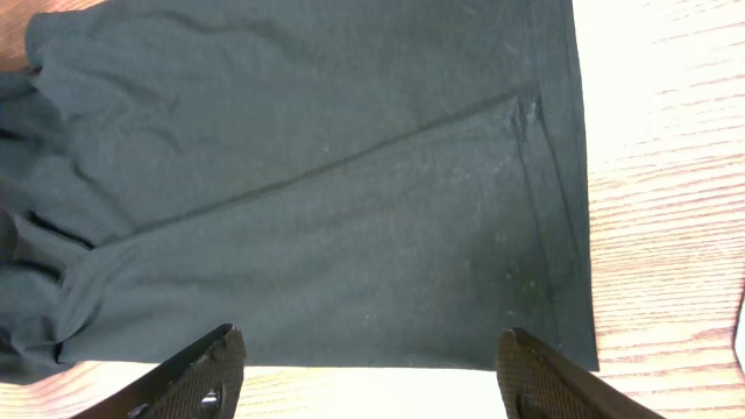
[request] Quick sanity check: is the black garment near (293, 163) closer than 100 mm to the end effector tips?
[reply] No.
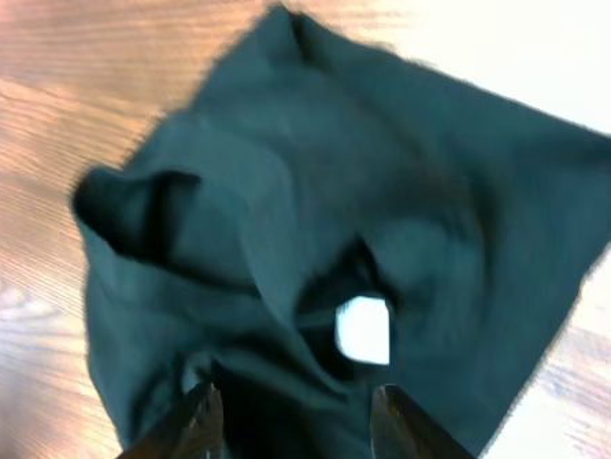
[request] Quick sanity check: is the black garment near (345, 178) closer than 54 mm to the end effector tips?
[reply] No.
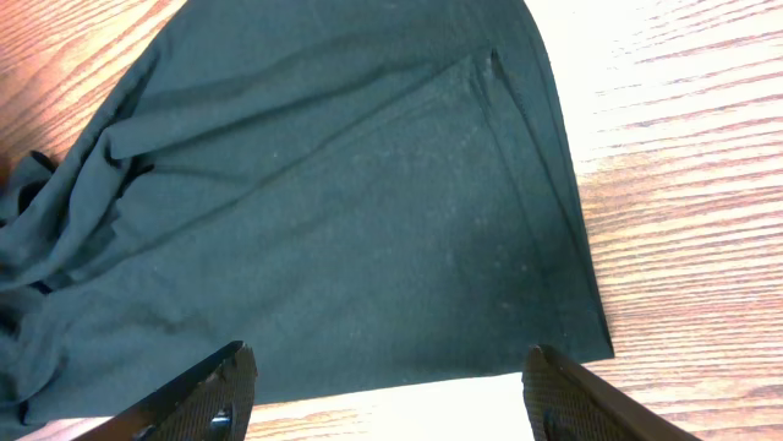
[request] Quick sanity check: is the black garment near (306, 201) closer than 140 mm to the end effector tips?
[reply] No.
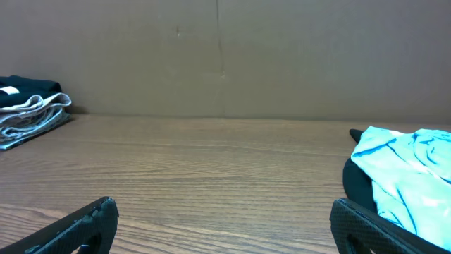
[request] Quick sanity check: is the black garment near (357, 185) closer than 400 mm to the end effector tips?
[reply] Yes.
